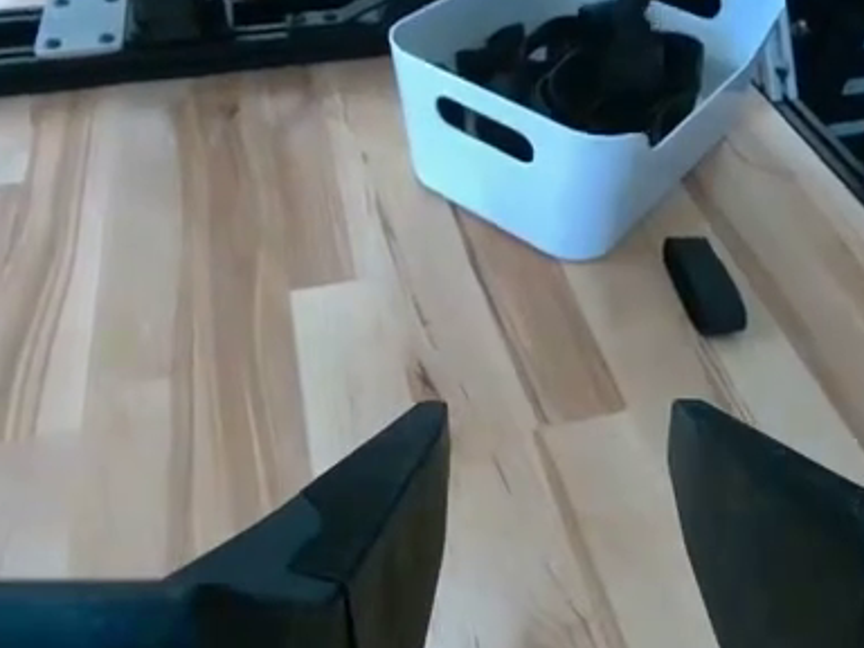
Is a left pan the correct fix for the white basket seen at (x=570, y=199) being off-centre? no
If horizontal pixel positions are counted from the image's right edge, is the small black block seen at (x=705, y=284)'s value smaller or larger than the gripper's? smaller
